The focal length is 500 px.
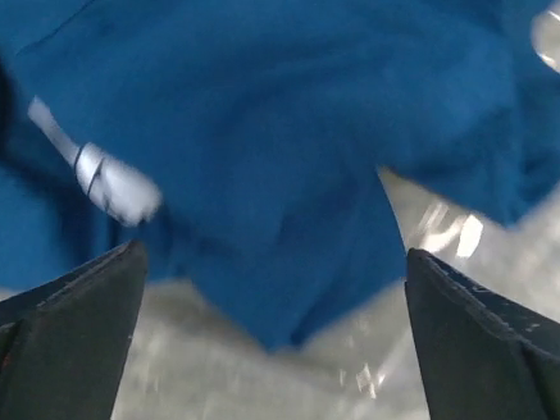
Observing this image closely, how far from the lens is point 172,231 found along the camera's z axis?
0.684ft

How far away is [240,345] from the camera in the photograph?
27.3 cm

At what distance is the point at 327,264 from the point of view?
238 millimetres

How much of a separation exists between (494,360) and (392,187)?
0.624 ft

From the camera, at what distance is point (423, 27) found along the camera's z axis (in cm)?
20.3

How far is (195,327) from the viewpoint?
0.267 meters

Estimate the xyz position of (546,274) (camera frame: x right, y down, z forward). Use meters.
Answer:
(0.161, 0.039, 0.297)

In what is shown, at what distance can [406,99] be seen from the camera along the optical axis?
0.209 meters

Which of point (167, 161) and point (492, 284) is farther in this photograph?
point (492, 284)

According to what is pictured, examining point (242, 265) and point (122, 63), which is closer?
point (122, 63)

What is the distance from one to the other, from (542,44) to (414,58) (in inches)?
4.26

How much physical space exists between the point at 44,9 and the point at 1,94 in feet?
0.157

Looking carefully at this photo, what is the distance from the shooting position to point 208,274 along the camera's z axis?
222 millimetres

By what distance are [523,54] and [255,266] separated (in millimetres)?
162

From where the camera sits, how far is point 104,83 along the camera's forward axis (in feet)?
0.605

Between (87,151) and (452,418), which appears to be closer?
(452,418)

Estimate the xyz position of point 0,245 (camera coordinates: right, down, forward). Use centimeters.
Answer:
(-10.4, 1.3, 19.0)

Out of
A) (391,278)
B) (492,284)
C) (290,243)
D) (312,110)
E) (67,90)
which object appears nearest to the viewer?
(67,90)

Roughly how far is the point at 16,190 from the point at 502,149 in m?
0.213

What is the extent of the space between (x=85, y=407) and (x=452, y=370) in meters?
0.079

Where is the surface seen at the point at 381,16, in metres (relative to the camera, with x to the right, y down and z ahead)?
(0.040, -0.077, 0.196)

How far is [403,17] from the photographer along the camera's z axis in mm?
199

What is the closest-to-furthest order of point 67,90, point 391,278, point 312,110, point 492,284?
1. point 67,90
2. point 312,110
3. point 391,278
4. point 492,284
